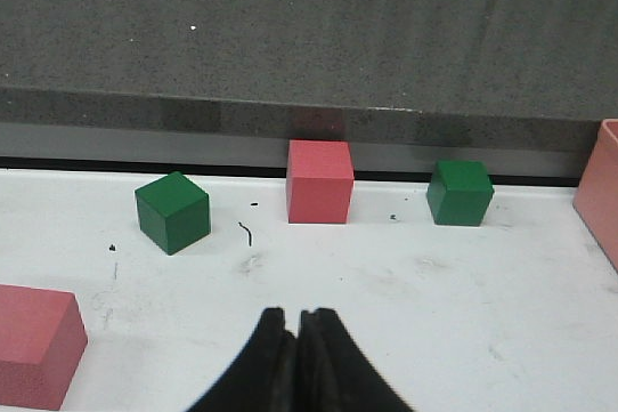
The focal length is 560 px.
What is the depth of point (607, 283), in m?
0.544
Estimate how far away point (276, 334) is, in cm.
11.1
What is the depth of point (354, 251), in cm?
54.4
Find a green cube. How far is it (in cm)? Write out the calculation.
Position in the image: (173, 212)
Opposite edges: (159, 179), (188, 244)
Span in the image = √((188 - 159)² + (244 - 179)²) = 71 px
True span ≈ 6.5 cm
Depth = focal length × true span / span in the image = 560 × 6.5 / 71 = 51.3 cm
